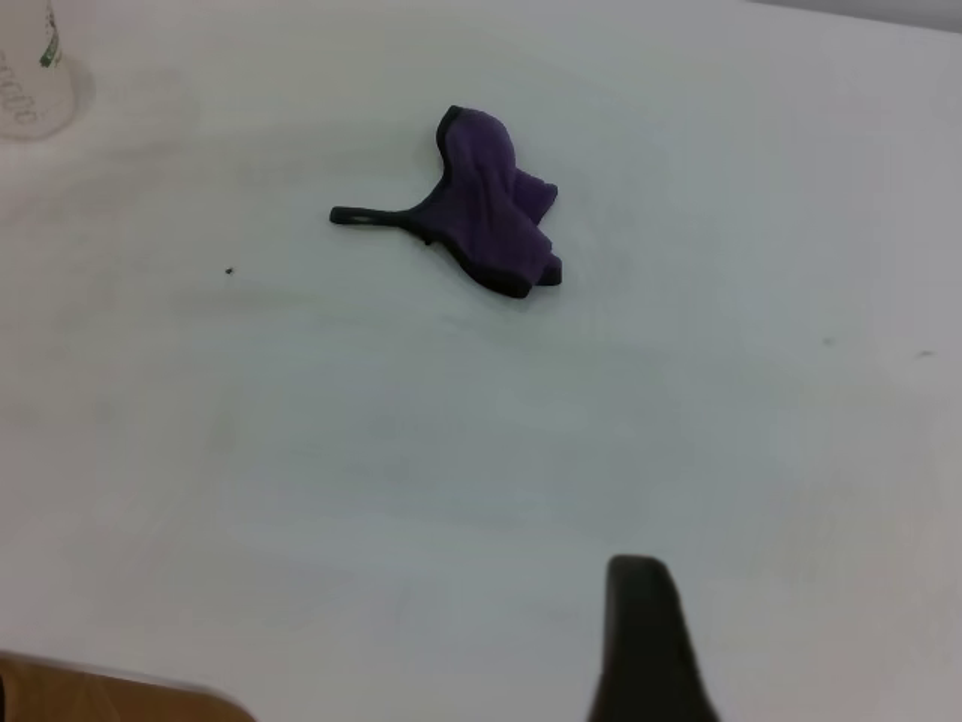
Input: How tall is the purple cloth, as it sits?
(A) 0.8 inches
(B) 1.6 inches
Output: B
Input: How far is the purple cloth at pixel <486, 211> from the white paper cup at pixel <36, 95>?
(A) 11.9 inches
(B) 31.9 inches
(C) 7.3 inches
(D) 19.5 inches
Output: A
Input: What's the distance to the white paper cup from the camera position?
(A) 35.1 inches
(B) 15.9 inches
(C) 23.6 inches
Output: C
